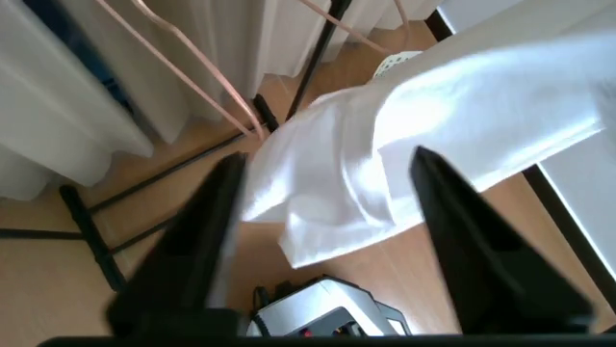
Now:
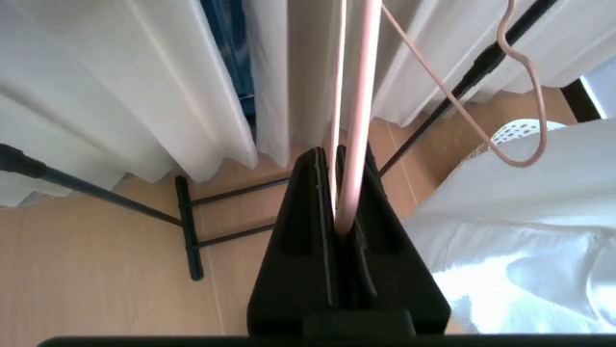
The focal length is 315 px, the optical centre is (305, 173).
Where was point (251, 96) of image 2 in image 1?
[116, 79]
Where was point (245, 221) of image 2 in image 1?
[157, 213]
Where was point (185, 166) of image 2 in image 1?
[66, 172]
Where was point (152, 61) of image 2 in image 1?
out of view
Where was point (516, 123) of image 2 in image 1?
[392, 58]
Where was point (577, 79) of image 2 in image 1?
[435, 10]
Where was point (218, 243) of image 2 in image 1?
[133, 244]
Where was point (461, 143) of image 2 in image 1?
[351, 84]
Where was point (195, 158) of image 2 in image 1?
[76, 161]
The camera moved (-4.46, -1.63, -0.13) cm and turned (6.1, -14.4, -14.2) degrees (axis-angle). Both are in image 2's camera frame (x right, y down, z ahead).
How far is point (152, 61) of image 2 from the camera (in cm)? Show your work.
In image 1: out of view, so can't triangulate
Estimated depth ≈ 63.7 cm
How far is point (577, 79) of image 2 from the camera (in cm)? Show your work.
In image 1: (435, 10)
Lens distortion: small
Corrected for the turn = (435, 10) rotated by (-6.1, 14.4, 14.2) degrees = (570, 78)
Shift in x = 570 − 577 = -7 px, too small to triangulate
Estimated depth ≈ 132.9 cm
